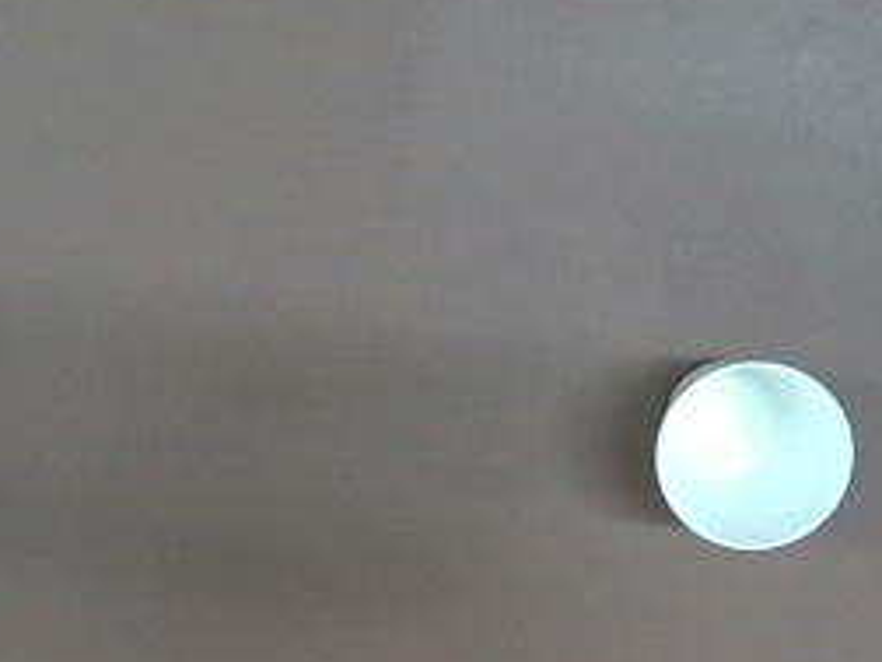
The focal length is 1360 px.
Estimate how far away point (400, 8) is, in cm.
58.9
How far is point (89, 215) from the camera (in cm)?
61.7
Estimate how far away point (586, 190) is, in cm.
59.9
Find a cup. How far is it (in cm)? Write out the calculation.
Position in the image: (750, 443)
Edges: (656, 455), (852, 455)
Size in the image = 852 - 656 = 196 px
Physical size ~ 7.6 cm
Depth = focal length * physical size / size in the image = 1360 * 7.6 / 196 = 52.7 cm
